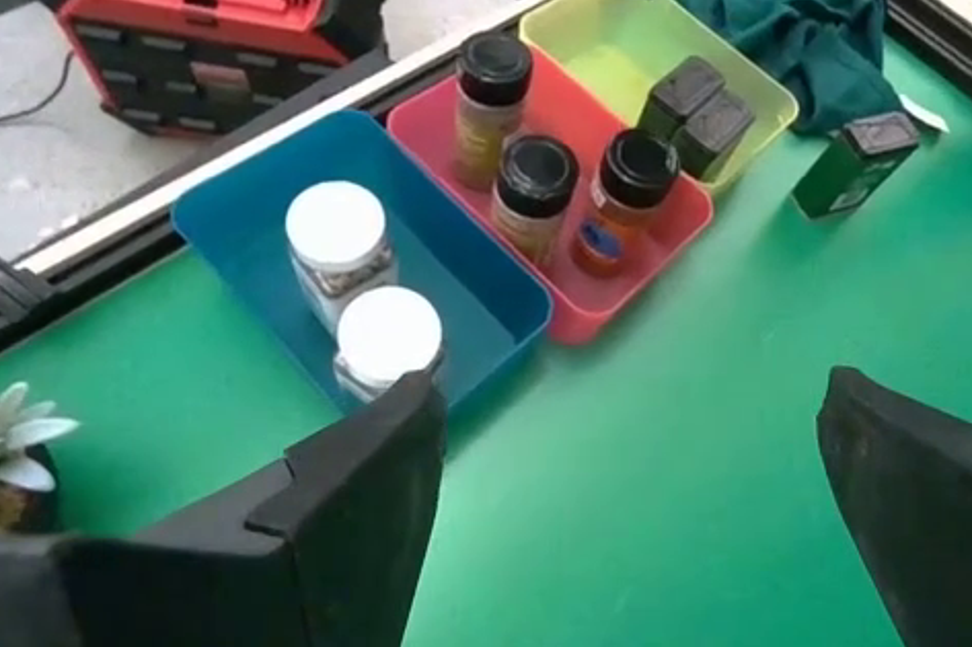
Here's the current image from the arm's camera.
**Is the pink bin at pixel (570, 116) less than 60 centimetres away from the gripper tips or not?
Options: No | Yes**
Yes

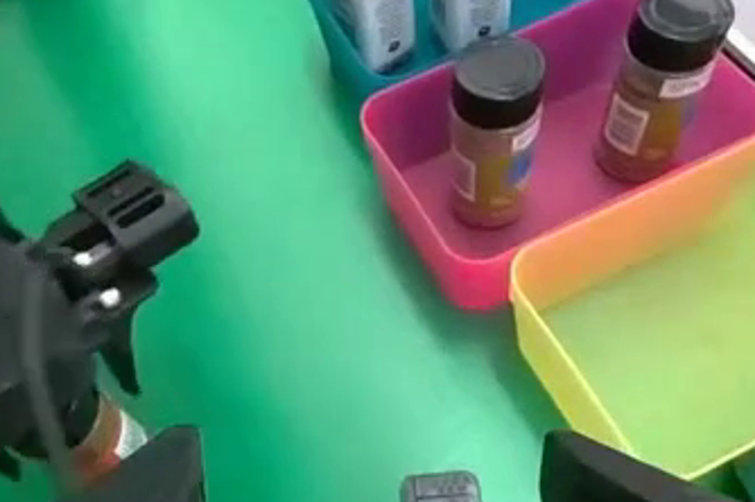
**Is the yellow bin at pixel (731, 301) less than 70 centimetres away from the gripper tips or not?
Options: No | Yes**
Yes

